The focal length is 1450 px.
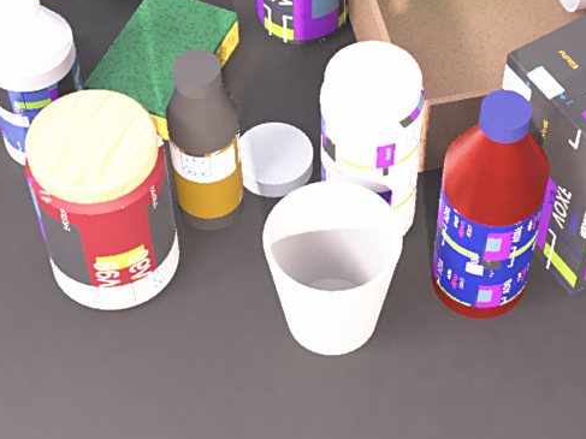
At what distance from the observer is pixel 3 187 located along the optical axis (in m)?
1.04

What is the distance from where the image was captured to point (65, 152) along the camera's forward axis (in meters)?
0.89

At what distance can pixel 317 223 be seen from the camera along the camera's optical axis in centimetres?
94.8

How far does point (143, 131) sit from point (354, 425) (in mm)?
230

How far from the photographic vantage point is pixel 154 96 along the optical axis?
1051 mm

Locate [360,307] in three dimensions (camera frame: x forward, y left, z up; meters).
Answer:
(0.901, -0.042, -0.055)

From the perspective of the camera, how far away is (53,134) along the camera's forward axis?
89.8 cm

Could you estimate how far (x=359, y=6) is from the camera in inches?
42.70

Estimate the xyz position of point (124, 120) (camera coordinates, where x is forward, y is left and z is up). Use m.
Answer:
(0.903, 0.104, 0.061)

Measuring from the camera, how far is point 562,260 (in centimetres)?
97.0

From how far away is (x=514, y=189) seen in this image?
0.86 m

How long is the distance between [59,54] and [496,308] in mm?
338

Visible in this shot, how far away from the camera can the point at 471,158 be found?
866 mm

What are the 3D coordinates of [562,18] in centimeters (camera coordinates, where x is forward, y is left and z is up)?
(112.6, -21.1, 15.7)
